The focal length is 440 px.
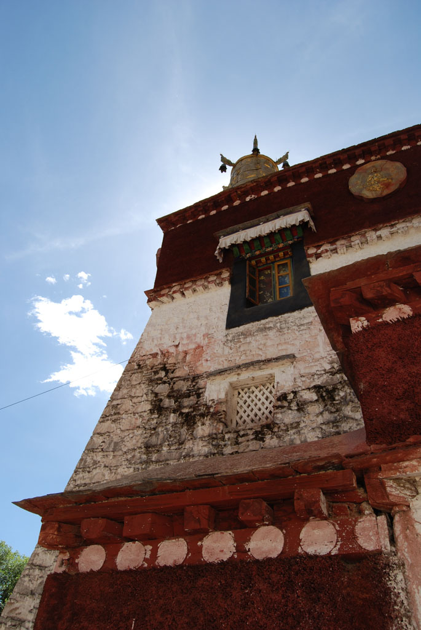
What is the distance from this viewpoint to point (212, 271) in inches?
398

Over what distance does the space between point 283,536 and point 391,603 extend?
36.5 inches

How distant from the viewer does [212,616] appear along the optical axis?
3590mm

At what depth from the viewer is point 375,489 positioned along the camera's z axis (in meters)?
3.33

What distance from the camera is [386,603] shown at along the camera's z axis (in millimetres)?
3047

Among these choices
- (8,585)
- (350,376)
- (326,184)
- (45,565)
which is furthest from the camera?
(8,585)

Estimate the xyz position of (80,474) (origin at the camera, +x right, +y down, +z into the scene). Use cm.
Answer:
(-207, 254, 708)

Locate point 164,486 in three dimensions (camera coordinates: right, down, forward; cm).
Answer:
(-41, 154, 398)

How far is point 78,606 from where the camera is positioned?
4.29m

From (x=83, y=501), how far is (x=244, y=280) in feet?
19.8

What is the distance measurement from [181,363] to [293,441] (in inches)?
115

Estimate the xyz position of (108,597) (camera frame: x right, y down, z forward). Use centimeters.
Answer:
(-96, 266, 419)

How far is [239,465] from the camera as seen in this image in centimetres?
437

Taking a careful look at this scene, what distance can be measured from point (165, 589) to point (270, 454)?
1561mm

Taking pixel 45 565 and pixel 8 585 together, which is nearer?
pixel 45 565

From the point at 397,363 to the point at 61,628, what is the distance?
396 centimetres

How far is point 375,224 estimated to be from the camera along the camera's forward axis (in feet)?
29.3

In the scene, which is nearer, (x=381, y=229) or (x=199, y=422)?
(x=199, y=422)

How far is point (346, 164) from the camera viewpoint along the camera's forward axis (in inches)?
425

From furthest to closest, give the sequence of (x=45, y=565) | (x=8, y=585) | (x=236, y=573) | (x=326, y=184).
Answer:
(x=8, y=585) > (x=326, y=184) > (x=45, y=565) > (x=236, y=573)

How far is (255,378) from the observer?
24.6 feet

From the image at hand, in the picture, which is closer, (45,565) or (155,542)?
(155,542)

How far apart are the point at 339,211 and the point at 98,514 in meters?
7.87
